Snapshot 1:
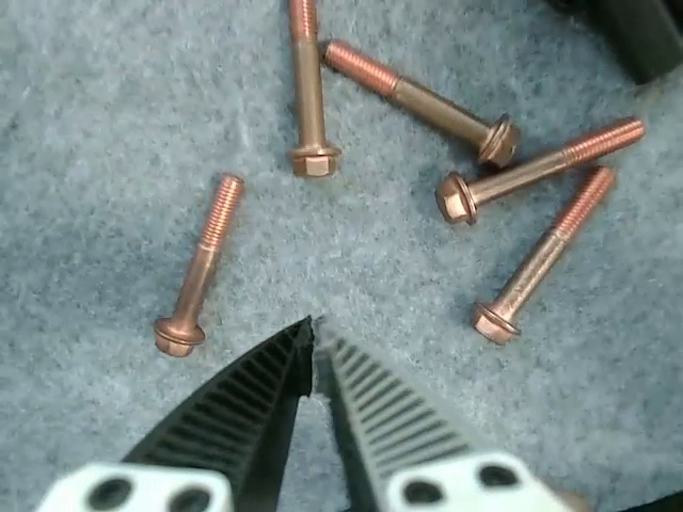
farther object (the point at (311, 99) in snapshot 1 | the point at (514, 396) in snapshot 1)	The point at (514, 396) in snapshot 1.
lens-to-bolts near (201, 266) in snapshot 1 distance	183 millimetres.
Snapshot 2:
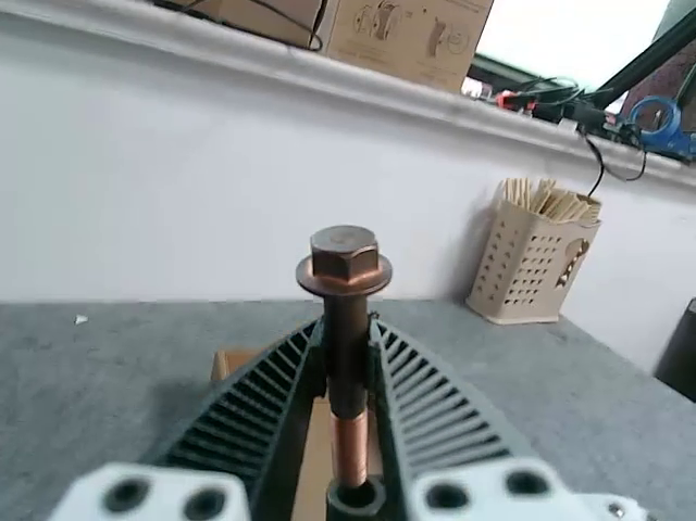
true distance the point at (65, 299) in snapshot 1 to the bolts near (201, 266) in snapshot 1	66 millimetres.
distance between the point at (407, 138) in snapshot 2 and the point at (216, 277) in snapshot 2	289 millimetres.
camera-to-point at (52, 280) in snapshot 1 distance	201 millimetres.
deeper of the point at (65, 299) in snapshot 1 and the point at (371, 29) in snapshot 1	The point at (65, 299) in snapshot 1.
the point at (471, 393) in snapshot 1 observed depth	197 millimetres.
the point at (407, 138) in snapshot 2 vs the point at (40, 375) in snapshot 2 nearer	The point at (40, 375) in snapshot 2.
